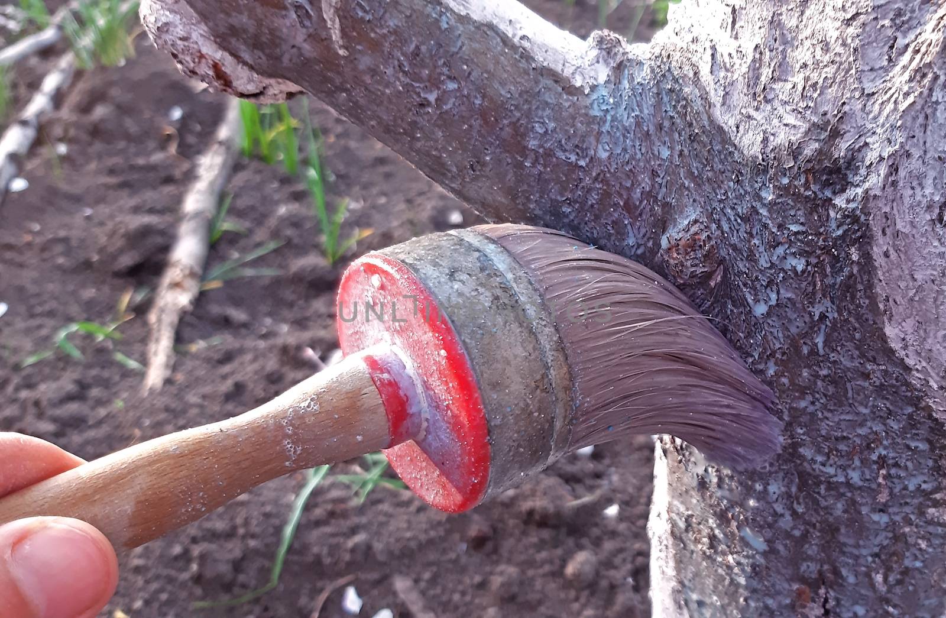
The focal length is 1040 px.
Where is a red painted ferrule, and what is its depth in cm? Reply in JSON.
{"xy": [435, 378], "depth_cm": 20.1}
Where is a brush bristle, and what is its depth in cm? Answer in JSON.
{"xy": [643, 353], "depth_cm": 20.9}
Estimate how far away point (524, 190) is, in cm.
21.5
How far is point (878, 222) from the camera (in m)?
0.19
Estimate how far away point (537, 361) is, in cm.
19.9
